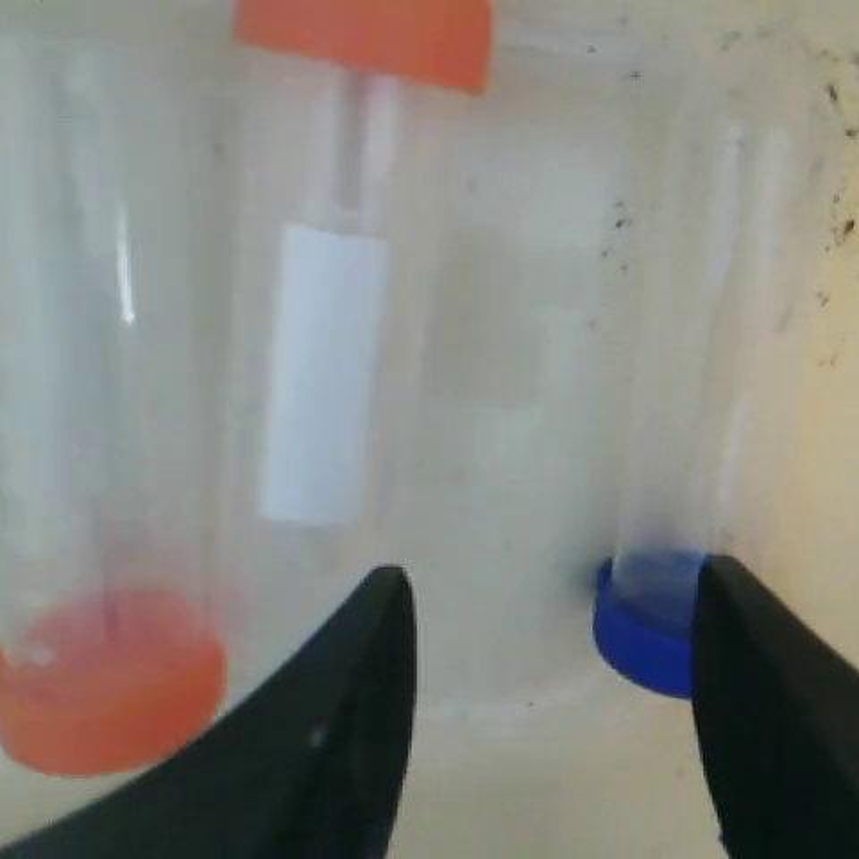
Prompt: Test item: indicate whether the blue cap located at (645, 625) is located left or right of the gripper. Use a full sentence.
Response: In the photo, the blue cap located at (645, 625) is found to the right of the gripper.

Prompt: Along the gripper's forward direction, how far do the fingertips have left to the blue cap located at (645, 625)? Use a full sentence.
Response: The fingertips would draw even with the blue cap located at (645, 625) after a forward move of 0.032 m.

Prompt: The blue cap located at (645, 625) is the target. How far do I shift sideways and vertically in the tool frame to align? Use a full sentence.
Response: The sideways and vertical offset from the gripper's axis to the blue cap located at (645, 625) is 0.017 m right and 0.022 m down.

